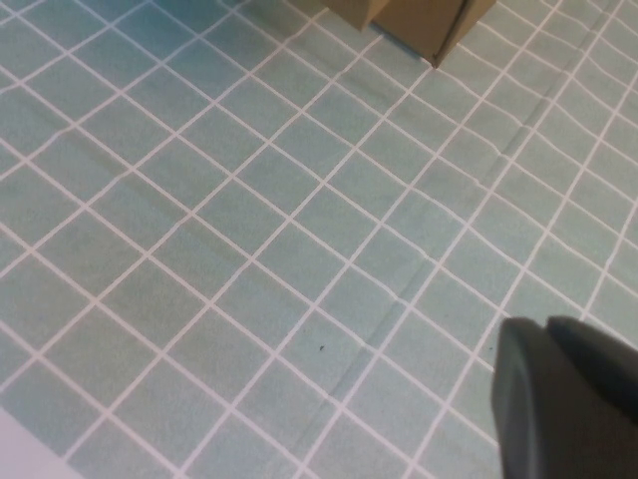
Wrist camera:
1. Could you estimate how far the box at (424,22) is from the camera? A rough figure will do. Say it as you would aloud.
Eighteen inches.
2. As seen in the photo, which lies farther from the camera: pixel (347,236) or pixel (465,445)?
Pixel (347,236).
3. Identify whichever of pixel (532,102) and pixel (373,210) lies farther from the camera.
Pixel (532,102).
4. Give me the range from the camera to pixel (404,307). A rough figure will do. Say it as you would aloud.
Fifteen inches.
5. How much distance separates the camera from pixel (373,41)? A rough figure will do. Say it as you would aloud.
Nineteen inches.
